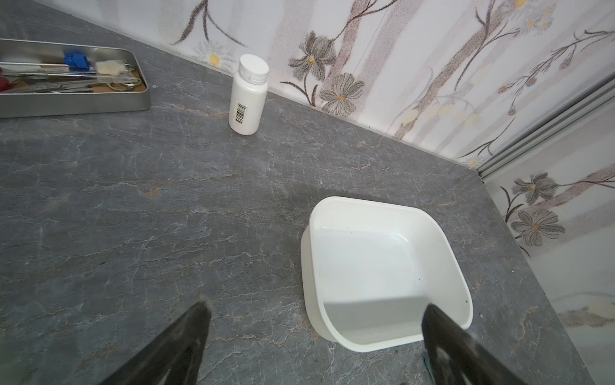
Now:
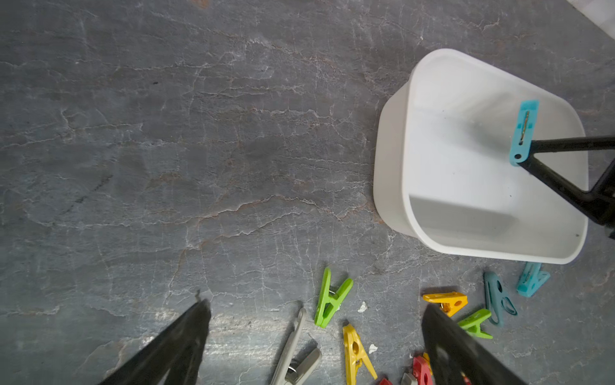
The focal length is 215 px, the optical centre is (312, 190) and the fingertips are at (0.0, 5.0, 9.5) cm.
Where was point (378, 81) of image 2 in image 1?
[295, 218]
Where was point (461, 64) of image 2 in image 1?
[344, 203]
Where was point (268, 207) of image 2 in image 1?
[209, 354]
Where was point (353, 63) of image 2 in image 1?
[274, 210]
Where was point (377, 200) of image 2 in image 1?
[309, 317]
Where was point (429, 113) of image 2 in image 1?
[338, 232]
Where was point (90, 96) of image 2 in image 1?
[33, 290]
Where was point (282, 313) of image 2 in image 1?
out of view
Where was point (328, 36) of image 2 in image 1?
[253, 196]
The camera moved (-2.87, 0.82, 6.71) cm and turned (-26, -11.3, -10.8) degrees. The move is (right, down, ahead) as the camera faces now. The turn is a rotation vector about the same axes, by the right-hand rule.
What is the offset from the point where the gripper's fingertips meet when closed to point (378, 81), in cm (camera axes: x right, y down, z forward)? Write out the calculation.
Match in image 1: (295, 218)
Lens distortion: small, but non-square pixels can throw off triangulation
Depth by eye ≈ 23.8 cm
Right of the camera ≈ 7.3 cm
Down from the camera ≈ -11.2 cm
From the fingertips = (right, down, depth) - fingertips = (7.3, -11.2, 23.8) - (0.0, 5.0, 9.5) = (7.3, -16.2, 14.3) cm
Would closing now pinch that exact spot? no
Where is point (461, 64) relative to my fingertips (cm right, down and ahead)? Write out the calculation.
Match in image 1: (344, 203)
Lens distortion: small
Without the rotation = (344, 203) rotated by (26, 11.3, 10.8) degrees = (401, 110)
Parallax in x = 401 - 461 = -60 px
Pixels from centre = 401 - 312 = 89 px
Depth = (focal length * move right - pixels from centre * move ahead) / parallax = (215 * (-2.87) - 89 * 6.71) / (-60) = (-617.05 - 597.19) / (-60) = -1214.24 / (-60) = 20.2 cm
Right of the camera ≈ 14.0 cm
Down from the camera ≈ -11.1 cm
From the fingertips = (right, down, depth) - fingertips = (14.0, -11.1, 20.2) - (0.0, 5.0, 9.5) = (14.0, -16.1, 10.7) cm
Would closing now pinch that exact spot? no
